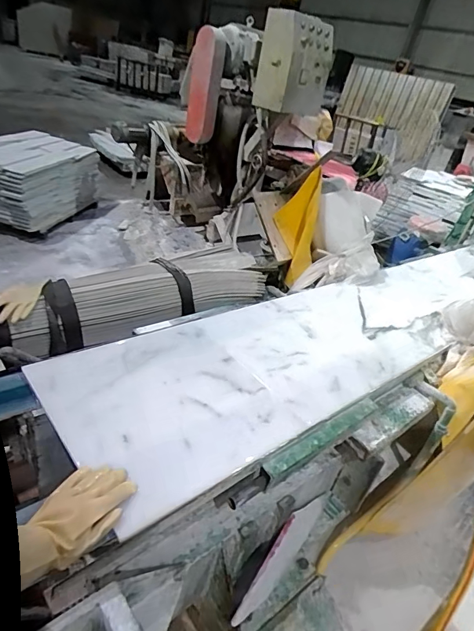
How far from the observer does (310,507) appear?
42.43 inches

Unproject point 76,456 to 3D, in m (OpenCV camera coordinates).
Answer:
(-0.290, 0.255, 0.756)

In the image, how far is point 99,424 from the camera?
2.640ft

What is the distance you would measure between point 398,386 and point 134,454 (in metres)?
0.782

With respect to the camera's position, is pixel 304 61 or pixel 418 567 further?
pixel 304 61

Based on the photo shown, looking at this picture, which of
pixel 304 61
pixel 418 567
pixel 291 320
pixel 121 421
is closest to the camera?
pixel 121 421

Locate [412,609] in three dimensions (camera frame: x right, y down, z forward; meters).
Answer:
(0.568, 0.954, 1.357)

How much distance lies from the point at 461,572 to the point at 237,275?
52.52 inches

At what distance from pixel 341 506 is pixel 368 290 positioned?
79.9 cm

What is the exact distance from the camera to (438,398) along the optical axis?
1.173 m

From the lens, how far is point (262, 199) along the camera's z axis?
169.0 cm

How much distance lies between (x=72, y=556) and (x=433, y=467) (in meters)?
1.077

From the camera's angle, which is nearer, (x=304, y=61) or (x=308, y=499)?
(x=308, y=499)

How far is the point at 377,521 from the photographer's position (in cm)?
142.3

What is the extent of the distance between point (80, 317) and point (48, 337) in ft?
0.358

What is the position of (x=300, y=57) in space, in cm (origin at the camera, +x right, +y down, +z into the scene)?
(36.4, -148.1, 240.1)

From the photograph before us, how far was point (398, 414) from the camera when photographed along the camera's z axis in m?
1.108

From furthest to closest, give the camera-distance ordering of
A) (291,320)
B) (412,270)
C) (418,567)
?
1. (412,270)
2. (418,567)
3. (291,320)

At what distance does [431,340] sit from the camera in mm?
1357

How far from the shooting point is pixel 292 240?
1.660 m

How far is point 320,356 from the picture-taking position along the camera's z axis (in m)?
1.155

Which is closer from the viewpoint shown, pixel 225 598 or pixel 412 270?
pixel 225 598

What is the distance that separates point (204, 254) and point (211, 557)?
1.049 meters
